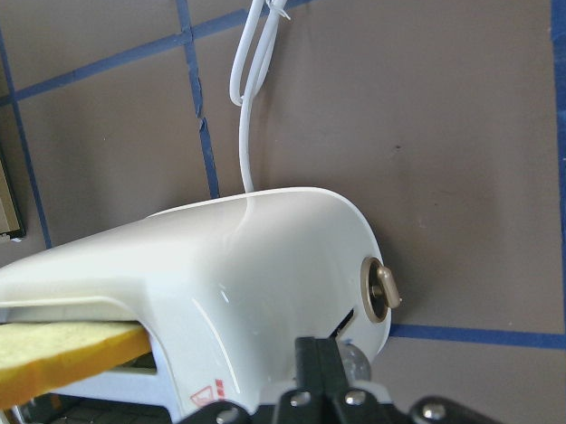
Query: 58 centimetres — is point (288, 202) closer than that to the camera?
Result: yes
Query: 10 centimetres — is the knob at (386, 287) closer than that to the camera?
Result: no
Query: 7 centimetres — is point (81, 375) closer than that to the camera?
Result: no
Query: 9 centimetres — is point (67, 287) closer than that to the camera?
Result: no
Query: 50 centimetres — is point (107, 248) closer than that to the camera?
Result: yes
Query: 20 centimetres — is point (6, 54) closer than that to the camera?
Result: no
